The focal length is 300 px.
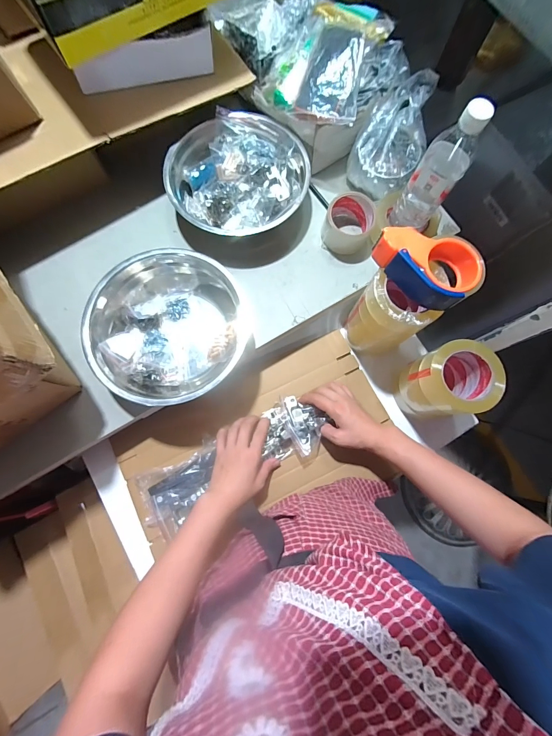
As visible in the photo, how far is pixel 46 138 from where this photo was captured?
46.9cm

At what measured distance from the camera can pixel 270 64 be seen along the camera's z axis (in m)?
0.578

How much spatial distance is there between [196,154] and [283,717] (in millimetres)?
721

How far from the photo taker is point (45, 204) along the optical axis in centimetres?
53.9

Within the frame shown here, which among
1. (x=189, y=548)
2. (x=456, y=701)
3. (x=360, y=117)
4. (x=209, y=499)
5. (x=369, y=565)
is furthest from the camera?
(x=360, y=117)

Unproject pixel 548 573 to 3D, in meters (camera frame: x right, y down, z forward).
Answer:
(0.246, 0.186, 0.276)

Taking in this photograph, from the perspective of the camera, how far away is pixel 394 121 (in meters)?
0.529

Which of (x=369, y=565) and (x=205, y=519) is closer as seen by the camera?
(x=369, y=565)

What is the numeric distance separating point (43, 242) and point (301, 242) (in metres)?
0.483

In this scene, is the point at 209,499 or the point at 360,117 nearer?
the point at 209,499

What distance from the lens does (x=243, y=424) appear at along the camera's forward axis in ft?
1.763

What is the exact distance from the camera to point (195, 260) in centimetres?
50.5

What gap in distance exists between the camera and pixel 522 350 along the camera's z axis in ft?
4.192

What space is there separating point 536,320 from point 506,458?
3.507ft

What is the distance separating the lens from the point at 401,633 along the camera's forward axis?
0.628 feet

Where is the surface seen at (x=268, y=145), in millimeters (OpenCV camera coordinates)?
(-13, -404, 552)

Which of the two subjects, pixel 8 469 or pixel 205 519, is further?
pixel 8 469

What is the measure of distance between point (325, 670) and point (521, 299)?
792 millimetres

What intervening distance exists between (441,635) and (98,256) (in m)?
0.685

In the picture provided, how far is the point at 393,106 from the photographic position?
1.716 feet

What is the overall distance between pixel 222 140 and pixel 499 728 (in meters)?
0.740

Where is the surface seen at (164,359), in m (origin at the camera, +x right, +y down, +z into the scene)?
(-0.188, -0.015, 0.512)

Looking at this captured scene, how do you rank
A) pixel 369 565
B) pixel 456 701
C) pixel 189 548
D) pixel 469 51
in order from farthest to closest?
pixel 469 51 → pixel 189 548 → pixel 369 565 → pixel 456 701
